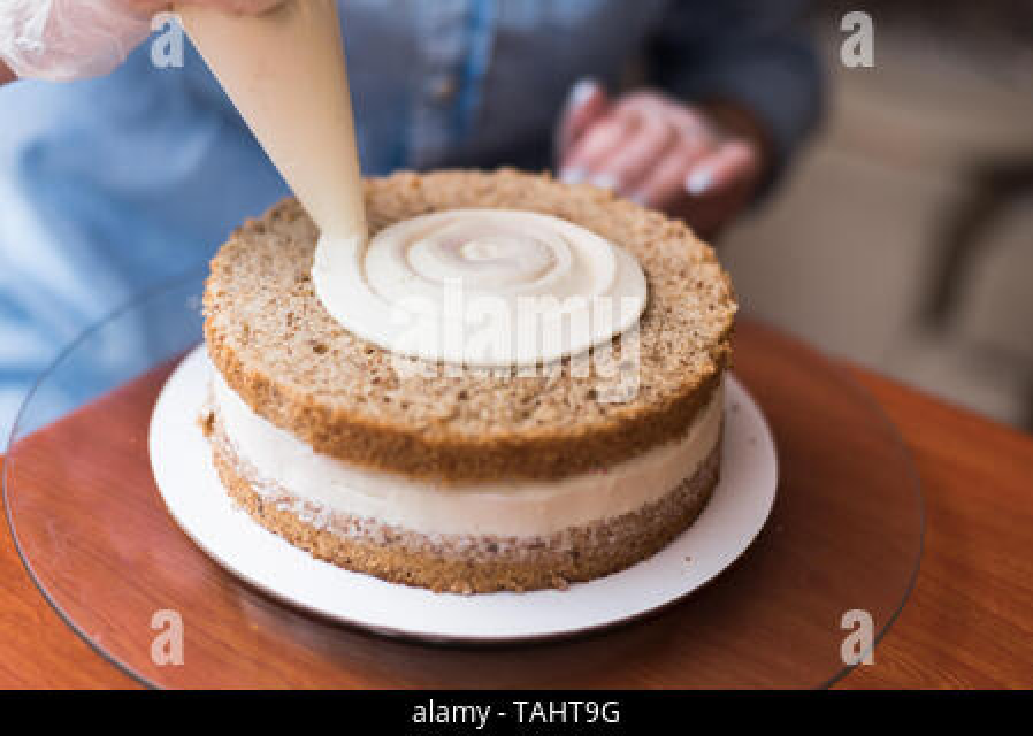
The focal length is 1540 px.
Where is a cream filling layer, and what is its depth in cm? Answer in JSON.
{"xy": [465, 502], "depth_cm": 50.7}
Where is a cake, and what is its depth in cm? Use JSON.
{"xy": [465, 428], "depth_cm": 49.3}
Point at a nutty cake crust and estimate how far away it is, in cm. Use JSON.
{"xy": [468, 405], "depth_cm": 50.1}
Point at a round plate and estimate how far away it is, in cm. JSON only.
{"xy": [454, 610], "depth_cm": 50.7}
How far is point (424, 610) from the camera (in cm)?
50.5
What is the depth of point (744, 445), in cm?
60.1
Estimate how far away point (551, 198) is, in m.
0.64
